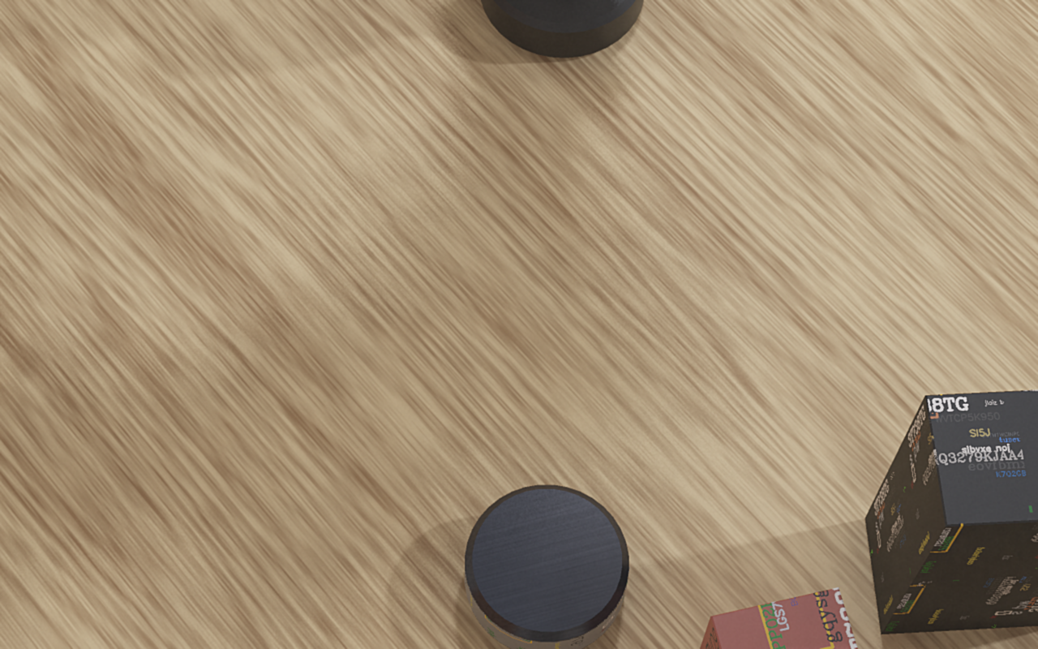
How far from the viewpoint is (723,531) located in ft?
3.652

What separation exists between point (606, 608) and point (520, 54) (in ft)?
1.169

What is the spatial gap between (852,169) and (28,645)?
53.2 centimetres

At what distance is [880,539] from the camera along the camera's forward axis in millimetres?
1080

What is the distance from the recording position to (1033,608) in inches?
41.87

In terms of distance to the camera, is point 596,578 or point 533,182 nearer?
point 596,578

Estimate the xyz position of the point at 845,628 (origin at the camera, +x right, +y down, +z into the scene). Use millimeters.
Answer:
(160, 149, 1023)

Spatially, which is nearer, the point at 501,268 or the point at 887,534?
the point at 887,534

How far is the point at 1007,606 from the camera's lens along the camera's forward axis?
1057 millimetres

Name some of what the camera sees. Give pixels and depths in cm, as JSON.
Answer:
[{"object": "can", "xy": [546, 569], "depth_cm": 106.6}]

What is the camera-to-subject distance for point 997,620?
1.078 m

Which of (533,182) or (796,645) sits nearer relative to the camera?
(796,645)

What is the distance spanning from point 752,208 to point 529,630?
0.294 meters

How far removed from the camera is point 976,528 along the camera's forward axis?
943 mm

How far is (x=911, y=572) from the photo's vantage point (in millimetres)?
1012

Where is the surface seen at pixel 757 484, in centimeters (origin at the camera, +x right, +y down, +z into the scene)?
(12.9, 8.6, 112.5)

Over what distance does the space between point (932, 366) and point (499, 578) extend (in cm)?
27.8

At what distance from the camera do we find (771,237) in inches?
46.82
